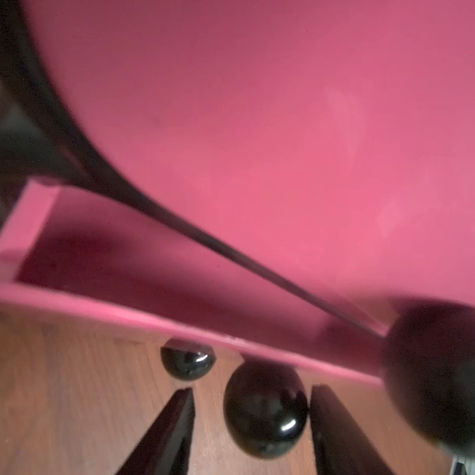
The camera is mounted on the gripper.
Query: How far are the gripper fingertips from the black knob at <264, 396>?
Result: 1.1 cm.
